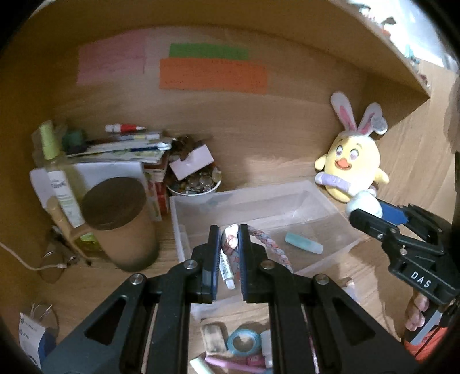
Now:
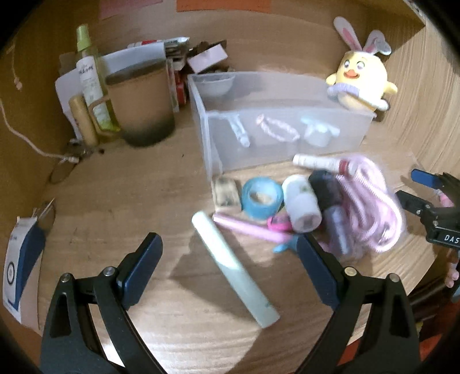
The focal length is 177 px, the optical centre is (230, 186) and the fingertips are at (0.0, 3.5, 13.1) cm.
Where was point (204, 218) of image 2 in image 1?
[199, 362]
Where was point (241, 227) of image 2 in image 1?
[227, 365]
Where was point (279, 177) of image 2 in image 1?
[260, 316]
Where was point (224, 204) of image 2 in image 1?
[213, 351]
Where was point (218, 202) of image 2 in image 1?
[208, 349]
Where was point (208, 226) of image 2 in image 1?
[203, 368]
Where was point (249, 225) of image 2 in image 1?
[233, 363]
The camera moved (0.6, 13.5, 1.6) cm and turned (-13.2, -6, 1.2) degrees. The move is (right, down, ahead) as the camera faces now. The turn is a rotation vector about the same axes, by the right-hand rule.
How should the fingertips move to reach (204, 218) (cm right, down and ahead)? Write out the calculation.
Same point in image 1: (199, 362)
Lens distortion: too large to triangulate
Estimated depth ≈ 14.4 cm
Right of the camera = (x − centre x) × depth ÷ focal length = (204 − 230) × 14.4 ÷ 177 = -2.1 cm
Down from the camera = (y − centre y) × depth ÷ focal length = (218 − 186) × 14.4 ÷ 177 = 2.6 cm
From the fingertips = (right, down, depth) − fingertips = (-2.1, 2.6, 14.4) − (0.0, 3.5, 13.1) = (-2.1, -0.9, 1.3) cm
Between the fingers? no
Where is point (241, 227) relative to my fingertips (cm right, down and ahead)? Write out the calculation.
Same point in image 1: (227, 365)
Lens distortion: too large to triangulate
Estimated depth ≈ 14.7 cm
Right of the camera = (x − centre x) × depth ÷ focal length = (241 − 230) × 14.7 ÷ 177 = 0.9 cm
Down from the camera = (y − centre y) × depth ÷ focal length = (227 − 186) × 14.7 ÷ 177 = 3.4 cm
From the fingertips = (right, down, depth) − fingertips = (0.9, 3.4, 14.7) − (0.0, 3.5, 13.1) = (0.9, -0.1, 1.6) cm
Between the fingers? no
